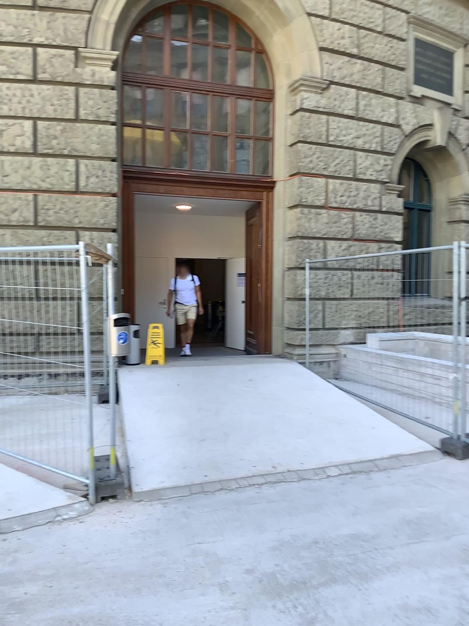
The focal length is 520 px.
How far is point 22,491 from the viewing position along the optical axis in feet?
13.1

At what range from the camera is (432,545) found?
3.22m

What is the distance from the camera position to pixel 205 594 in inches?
110

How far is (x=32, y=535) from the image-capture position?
343 cm

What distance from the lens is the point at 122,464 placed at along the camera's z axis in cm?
453

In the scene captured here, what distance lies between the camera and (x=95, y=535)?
11.3ft

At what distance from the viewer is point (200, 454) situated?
4.73 m

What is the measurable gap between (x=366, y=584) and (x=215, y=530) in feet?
3.50

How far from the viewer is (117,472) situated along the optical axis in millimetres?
4121

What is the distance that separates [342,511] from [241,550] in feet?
2.95

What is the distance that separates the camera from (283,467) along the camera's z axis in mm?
4500

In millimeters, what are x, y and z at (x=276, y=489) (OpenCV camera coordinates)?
(343, 1474, 4191)

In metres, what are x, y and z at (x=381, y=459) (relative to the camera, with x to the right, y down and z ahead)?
(1.34, 1.39, 4.71)

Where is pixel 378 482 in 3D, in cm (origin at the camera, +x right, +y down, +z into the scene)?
(120, 145, 430)
